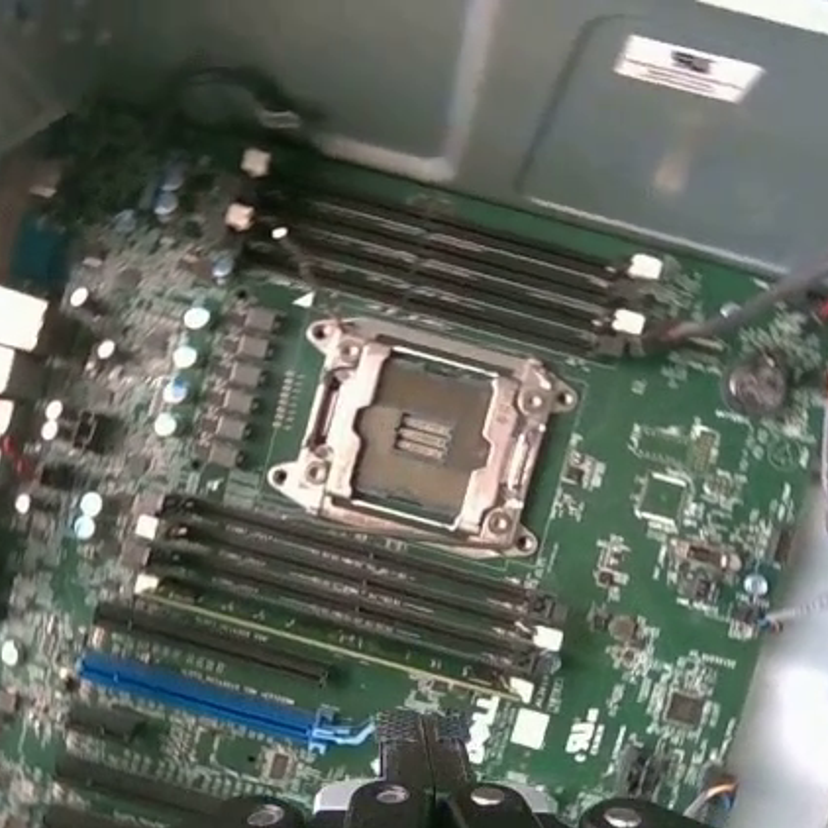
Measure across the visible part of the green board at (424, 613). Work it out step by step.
Real span ≈ 28.3 cm
Endpoints: (23, 517), (746, 691)
Span in pixels = √((746 − 23)² + (691 − 517)²) = 744 px
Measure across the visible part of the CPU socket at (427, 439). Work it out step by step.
Real span ≈ 8.3 cm
Endpoints: (313, 410), (532, 466)
Span in pixels = √((532 − 313)² + (466 − 410)²) = 226 px
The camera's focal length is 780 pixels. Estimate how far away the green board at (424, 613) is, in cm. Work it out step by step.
Distance = focal length × real span ÷ span in pixels = 780 × 28.3 ÷ 744 = 29.7 cm
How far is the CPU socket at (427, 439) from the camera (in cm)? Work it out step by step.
Distance = focal length × real span ÷ span in pixels = 780 × 8.3 ÷ 226 = 28.6 cm
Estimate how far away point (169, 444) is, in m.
0.294
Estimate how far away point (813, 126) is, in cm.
18.9
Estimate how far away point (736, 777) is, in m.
0.275
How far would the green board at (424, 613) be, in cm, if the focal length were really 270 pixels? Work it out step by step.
Distance = focal length × real span ÷ span in pixels = 270 × 28.3 ÷ 744 = 10.3 cm
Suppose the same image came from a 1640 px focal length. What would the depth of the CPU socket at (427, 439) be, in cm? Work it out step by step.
Distance = focal length × real span ÷ span in pixels = 1640 × 8.3 ÷ 226 = 60.2 cm
